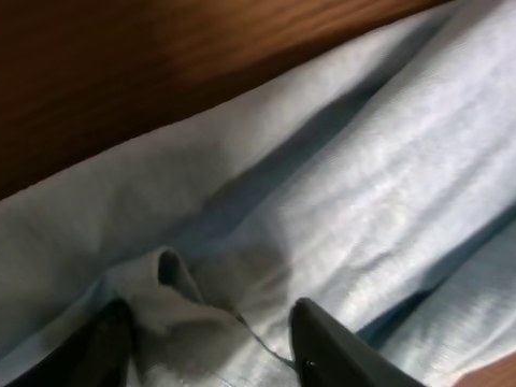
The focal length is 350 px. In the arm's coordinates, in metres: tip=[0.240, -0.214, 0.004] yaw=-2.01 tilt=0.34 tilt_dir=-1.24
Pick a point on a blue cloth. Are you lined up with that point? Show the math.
Blue cloth: at (176, 290)
Where the gripper would land: (207, 317)
Error right in the picture ≈ -0.008 m
Error up in the picture ≈ 0.007 m
Picture right, in the arm's axes = (cos(yaw), sin(yaw)) = (cos(-2.01), sin(-2.01)) = (-0.425, -0.905)
Picture up, in the arm's axes = (-sin(yaw), cos(yaw)) = (0.905, -0.425)
Move = error right × picture right + error up × picture up = -0.008 × (-0.425, -0.905) + 0.007 × (0.905, -0.425) = (0.010, 0.004) m
Target = tip + move = (0.240, -0.214) + (0.010, 0.004) = (0.250, -0.210) m
Distance to move = √(0.010² + 0.004²) = 0.011 m
Lined up (within 0.02 m)? 0.011 < 0.02, so yes
